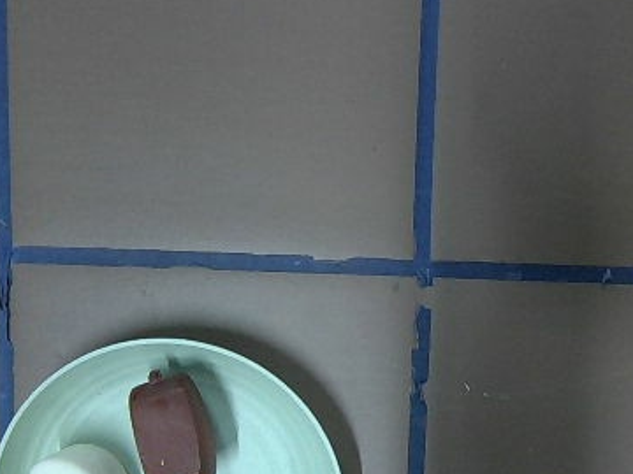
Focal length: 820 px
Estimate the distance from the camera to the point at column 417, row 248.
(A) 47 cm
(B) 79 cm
(A)
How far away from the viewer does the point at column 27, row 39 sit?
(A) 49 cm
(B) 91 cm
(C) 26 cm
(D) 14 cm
(A)
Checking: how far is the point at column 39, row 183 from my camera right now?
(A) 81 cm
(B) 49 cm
(B)
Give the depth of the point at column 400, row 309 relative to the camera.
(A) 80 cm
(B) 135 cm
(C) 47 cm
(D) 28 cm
(C)
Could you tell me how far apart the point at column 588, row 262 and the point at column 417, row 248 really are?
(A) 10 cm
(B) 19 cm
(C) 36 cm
(A)
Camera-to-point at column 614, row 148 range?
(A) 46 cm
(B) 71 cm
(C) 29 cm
(A)
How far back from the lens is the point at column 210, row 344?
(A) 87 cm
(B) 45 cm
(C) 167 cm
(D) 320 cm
(B)
